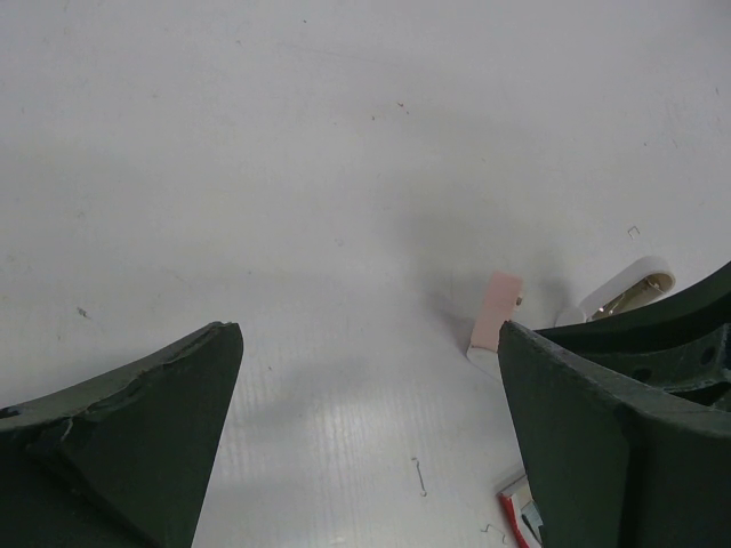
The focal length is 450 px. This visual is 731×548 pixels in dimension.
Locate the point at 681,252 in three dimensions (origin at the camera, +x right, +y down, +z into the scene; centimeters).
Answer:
(28.4, -2.3, 39.8)

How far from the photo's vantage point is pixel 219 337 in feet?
0.436

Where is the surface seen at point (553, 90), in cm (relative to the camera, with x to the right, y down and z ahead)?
(16.7, -16.7, 39.5)

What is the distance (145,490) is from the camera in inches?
3.56

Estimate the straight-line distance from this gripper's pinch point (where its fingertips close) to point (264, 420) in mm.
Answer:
100

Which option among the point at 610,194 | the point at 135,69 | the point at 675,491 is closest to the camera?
the point at 675,491

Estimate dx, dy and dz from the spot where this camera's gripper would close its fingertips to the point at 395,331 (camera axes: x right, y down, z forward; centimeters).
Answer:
(1.7, 1.3, 11.3)

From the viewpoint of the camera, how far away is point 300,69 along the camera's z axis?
0.292 m

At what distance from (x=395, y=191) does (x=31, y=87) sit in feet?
0.669

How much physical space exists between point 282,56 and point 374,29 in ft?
0.272

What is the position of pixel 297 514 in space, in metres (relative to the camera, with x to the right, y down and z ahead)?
(-0.033, 0.113, 0.212)

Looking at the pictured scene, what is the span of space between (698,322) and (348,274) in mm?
168

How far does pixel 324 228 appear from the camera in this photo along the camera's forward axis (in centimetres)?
26.4

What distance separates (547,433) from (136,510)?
0.091 metres

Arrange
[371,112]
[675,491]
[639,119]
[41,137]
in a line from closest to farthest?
[675,491] < [41,137] < [371,112] < [639,119]

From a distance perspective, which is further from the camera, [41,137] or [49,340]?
[41,137]

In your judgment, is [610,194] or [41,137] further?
[610,194]

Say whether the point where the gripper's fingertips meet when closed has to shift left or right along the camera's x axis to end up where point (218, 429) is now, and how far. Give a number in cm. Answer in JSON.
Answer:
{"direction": "left", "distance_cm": 4.4}

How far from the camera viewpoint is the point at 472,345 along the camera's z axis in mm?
264

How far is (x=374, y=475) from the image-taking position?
232 mm

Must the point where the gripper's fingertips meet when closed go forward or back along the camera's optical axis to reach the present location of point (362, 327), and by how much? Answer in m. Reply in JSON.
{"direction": "forward", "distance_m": 0.105}

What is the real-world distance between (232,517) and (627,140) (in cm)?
44.5

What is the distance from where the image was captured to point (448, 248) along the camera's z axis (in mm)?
296

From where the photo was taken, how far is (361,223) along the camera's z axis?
0.275 metres

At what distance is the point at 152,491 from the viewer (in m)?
0.093

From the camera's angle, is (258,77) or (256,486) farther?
(258,77)

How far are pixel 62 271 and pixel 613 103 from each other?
0.470 m
